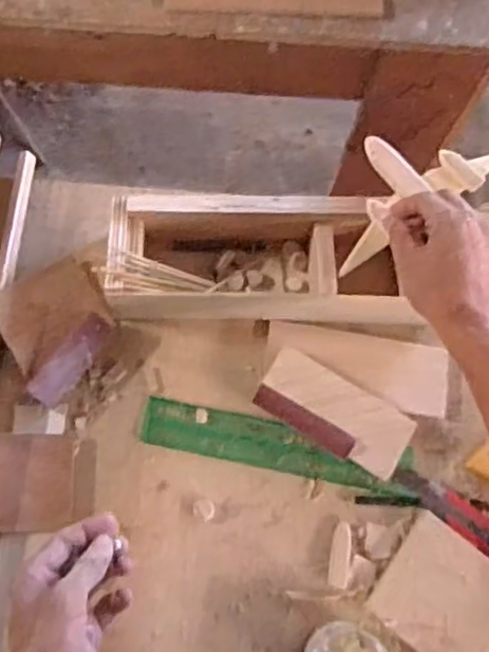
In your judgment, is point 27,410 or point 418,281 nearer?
point 418,281

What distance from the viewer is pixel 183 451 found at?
62.8 cm

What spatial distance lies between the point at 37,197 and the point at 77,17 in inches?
10.25

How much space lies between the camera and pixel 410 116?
1.006 meters

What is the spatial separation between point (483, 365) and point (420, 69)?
1.937ft

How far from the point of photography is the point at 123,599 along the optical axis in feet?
1.696

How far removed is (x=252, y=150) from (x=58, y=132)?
1.538ft

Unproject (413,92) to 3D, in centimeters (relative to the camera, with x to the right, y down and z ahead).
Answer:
(24.6, -34.4, 96.8)

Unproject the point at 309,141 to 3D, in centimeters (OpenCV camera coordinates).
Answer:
(15.8, -45.1, 158.6)

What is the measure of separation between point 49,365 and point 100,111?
1.071m

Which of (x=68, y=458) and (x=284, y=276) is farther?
(x=284, y=276)

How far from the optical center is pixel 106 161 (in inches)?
60.10

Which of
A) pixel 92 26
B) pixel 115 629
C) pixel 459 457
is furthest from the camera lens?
pixel 92 26

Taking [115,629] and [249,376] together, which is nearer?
[115,629]

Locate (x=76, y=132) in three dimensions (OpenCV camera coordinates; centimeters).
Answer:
(-40.0, -46.3, 149.6)

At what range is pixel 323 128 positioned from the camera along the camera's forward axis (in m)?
1.579

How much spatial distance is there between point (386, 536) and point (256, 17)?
1.977ft

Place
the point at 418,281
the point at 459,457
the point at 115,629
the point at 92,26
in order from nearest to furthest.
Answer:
the point at 418,281 < the point at 115,629 < the point at 459,457 < the point at 92,26

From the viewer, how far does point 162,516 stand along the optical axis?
61.2cm

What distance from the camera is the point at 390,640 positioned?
60.1 centimetres

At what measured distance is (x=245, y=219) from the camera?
67.0 cm

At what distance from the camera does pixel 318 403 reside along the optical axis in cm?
63.2

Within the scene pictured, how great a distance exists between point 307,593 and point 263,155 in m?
1.158
